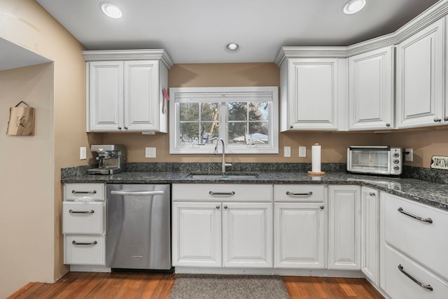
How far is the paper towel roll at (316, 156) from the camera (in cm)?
220.9
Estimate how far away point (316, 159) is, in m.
2.193
